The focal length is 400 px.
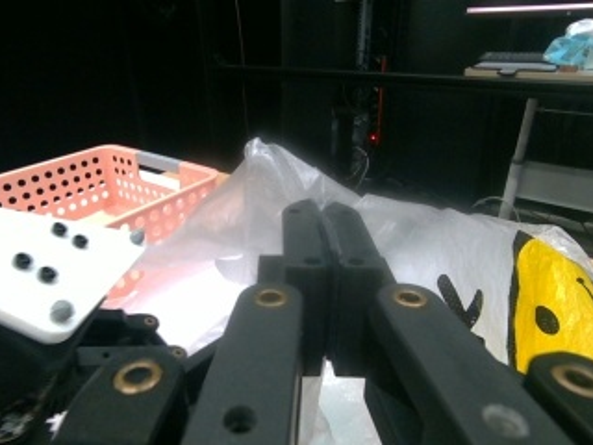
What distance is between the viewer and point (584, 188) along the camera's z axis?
1.436m

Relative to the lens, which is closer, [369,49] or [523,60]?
[523,60]

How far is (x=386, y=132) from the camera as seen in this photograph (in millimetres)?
1978

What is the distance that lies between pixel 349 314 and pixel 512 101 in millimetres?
1662

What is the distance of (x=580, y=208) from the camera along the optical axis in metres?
1.467

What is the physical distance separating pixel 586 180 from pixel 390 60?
3.243 feet

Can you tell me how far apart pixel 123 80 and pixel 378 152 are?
1219mm

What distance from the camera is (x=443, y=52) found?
5.850 ft

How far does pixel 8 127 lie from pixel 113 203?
0.770 meters

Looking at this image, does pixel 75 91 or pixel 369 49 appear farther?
pixel 369 49

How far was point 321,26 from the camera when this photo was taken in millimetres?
1494

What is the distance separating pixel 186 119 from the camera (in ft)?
4.918

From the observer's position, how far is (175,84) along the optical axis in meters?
1.446

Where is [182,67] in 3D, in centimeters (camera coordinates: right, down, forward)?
(-40.5, -54.9, 141.3)

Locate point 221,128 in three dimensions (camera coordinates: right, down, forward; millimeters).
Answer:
(-285, -355, 1519)

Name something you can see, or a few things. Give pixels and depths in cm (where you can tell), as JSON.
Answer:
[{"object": "bag", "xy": [449, 251]}, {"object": "basket", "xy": [76, 171], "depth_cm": 49.3}]

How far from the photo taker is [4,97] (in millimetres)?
1019

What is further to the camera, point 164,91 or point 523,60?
point 164,91
